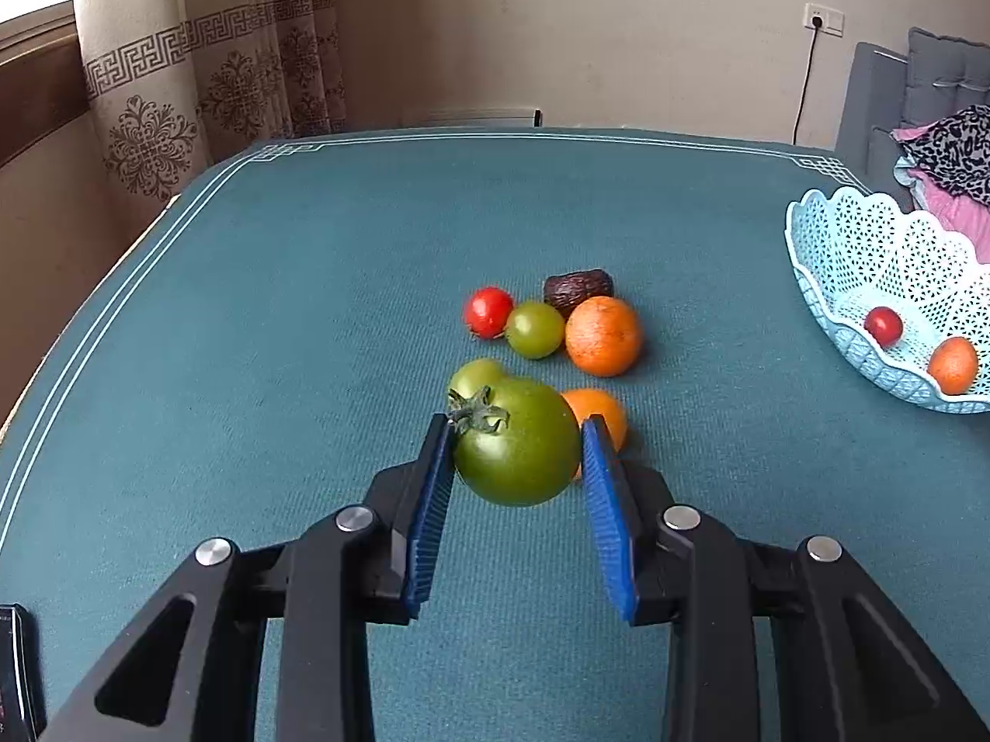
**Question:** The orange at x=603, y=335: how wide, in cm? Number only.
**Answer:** 4.0

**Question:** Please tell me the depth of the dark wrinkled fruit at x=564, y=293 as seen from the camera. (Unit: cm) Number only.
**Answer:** 25.6

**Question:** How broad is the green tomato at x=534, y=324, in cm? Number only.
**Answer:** 3.0

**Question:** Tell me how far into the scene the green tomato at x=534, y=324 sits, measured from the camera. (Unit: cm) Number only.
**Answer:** 24.3

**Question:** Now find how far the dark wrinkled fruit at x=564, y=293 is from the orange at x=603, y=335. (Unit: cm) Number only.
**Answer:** 3.8

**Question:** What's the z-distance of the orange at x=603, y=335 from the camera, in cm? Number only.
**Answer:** 22.9

